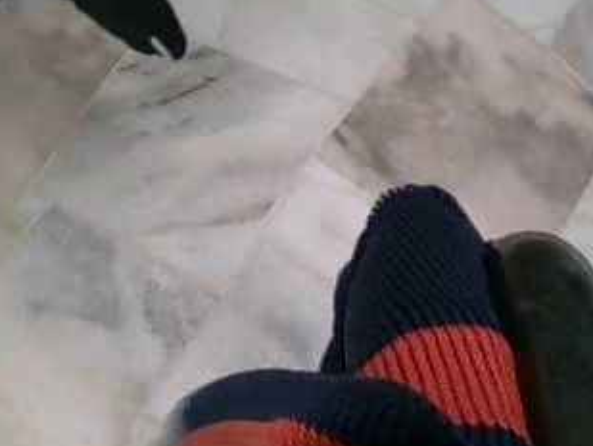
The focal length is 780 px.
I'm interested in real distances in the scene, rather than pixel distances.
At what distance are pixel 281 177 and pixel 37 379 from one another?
1.197ft

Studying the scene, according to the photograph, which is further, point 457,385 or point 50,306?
point 50,306

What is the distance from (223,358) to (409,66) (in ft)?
1.559

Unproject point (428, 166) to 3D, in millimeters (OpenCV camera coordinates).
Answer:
(166, -70, 959)

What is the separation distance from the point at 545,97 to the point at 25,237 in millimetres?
685

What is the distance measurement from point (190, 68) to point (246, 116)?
0.126 m

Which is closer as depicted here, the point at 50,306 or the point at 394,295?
the point at 394,295

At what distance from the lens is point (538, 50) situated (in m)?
1.046

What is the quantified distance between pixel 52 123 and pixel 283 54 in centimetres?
32.7

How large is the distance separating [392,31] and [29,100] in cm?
51.6

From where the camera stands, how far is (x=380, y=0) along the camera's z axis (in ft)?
3.707

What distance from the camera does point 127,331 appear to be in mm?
888

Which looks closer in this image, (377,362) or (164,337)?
(377,362)

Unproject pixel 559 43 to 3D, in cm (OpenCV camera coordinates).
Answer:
(36.5, -24.9, 104.8)

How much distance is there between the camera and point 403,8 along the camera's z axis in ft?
3.667

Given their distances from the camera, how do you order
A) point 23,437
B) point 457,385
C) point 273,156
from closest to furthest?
point 457,385 → point 23,437 → point 273,156

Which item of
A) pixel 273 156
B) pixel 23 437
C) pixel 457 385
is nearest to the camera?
pixel 457 385

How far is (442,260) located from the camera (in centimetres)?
7.3

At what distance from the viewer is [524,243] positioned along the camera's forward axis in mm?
79

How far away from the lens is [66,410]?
847mm

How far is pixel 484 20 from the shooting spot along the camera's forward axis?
42.86 inches

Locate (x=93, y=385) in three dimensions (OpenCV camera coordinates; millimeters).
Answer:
(-221, 177, 859)

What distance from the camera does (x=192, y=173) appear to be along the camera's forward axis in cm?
99.4
